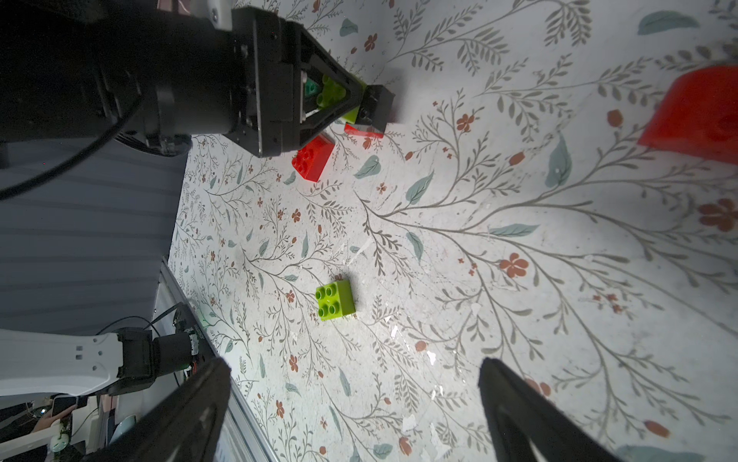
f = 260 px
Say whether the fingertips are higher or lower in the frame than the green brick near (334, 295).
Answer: Lower.
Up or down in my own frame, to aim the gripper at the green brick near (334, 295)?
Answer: Down.
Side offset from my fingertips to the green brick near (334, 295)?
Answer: Left by 25 mm.
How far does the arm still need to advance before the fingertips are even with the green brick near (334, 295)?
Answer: 137 mm.
